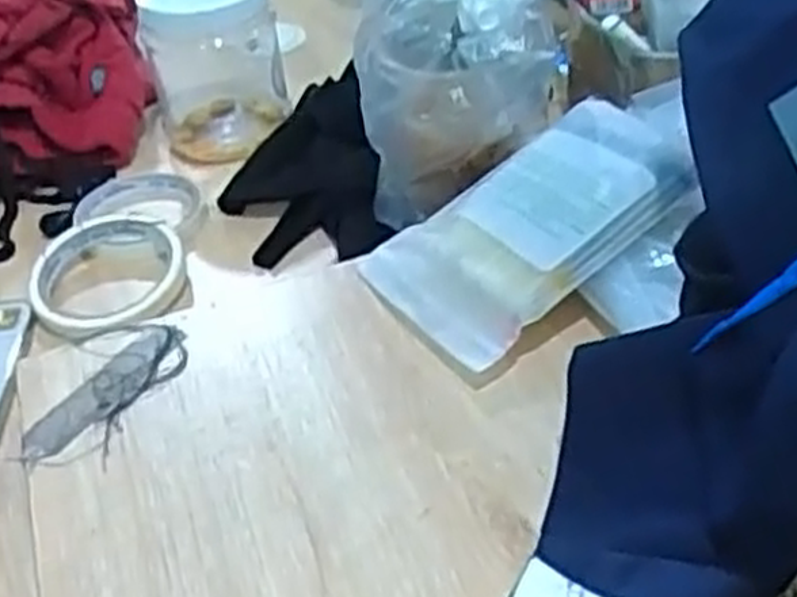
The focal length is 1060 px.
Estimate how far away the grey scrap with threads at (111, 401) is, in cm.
53.2
